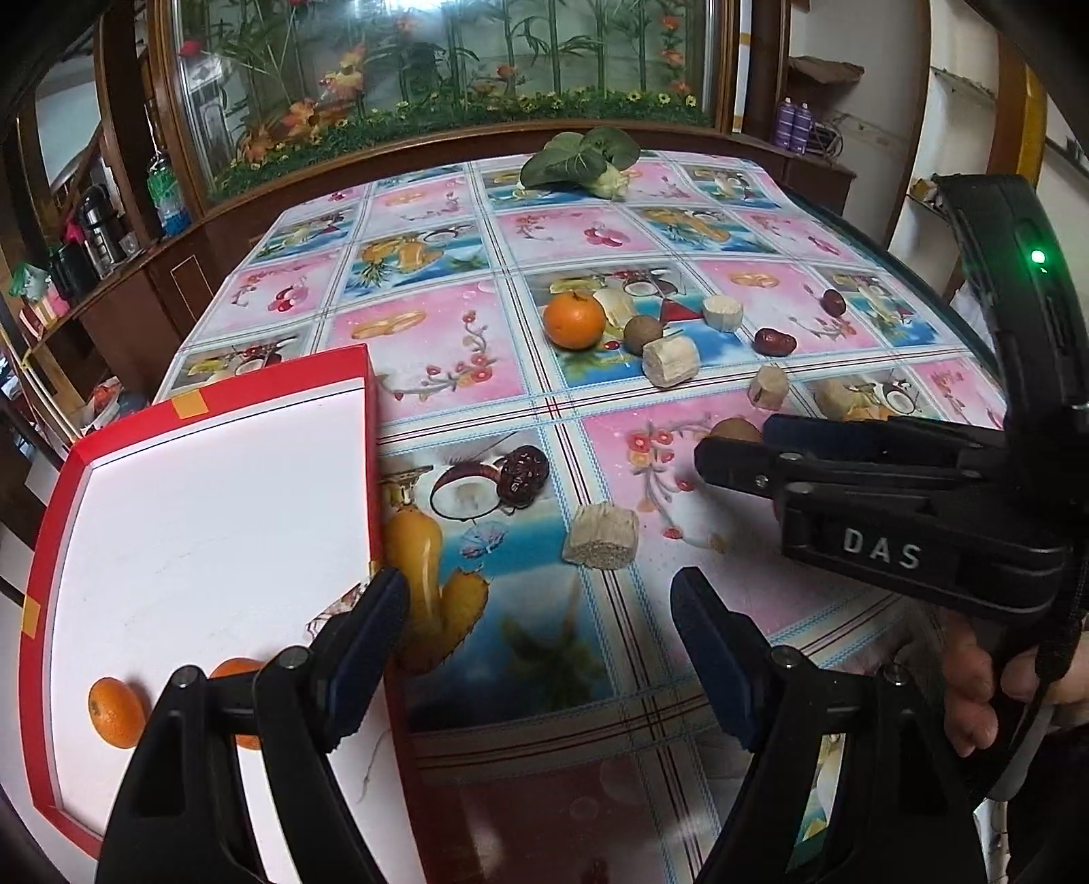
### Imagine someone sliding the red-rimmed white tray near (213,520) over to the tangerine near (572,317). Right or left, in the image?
Right

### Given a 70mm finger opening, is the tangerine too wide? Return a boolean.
False

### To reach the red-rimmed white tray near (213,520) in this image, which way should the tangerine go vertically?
Down

